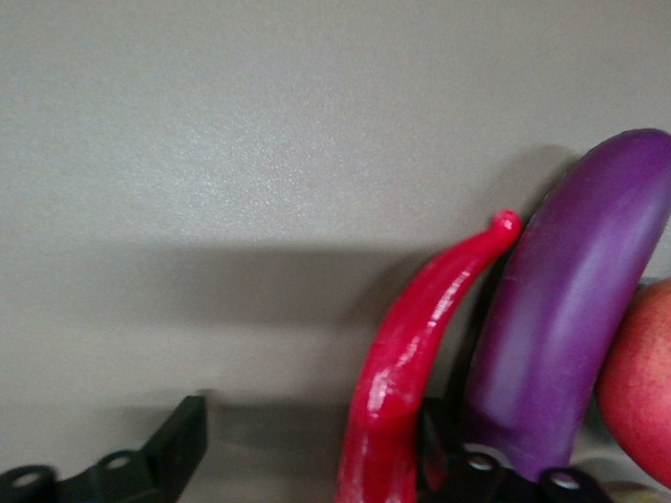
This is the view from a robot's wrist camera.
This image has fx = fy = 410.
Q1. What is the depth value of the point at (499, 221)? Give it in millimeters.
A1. about 157 mm

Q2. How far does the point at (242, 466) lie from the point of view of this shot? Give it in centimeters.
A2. about 15.6 cm

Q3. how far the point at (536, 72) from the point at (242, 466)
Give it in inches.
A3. about 7.5 in

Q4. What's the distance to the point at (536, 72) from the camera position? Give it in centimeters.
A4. about 15.8 cm

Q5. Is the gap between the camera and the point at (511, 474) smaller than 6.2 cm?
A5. no

